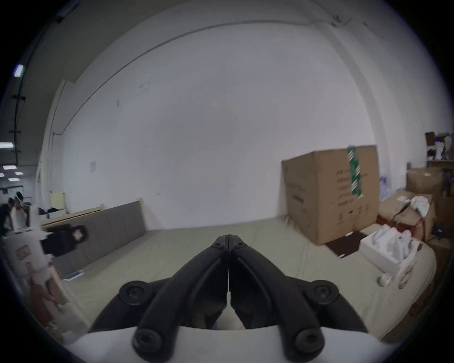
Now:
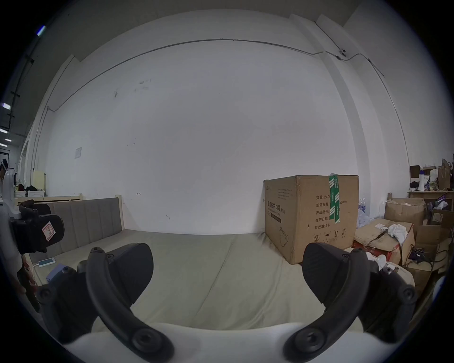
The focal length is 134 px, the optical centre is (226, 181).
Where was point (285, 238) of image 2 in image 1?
[309, 218]
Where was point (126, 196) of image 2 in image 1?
[147, 197]
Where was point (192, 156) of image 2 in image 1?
[205, 148]
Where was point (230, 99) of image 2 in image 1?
[233, 85]
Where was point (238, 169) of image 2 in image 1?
[254, 154]
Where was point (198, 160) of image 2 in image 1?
[211, 151]
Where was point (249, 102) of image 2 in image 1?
[253, 85]
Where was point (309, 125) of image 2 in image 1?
[318, 99]
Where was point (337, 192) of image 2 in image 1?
[358, 165]
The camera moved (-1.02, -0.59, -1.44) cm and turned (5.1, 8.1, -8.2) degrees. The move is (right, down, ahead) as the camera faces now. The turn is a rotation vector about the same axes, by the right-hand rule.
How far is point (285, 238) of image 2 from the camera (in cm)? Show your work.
Same point in image 1: (309, 218)
Lens distortion: too large to triangulate
Estimated depth: about 71.2 cm
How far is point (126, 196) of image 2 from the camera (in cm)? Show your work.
Same point in image 1: (147, 197)
Lens distortion: too large to triangulate
Estimated depth: about 118.5 cm
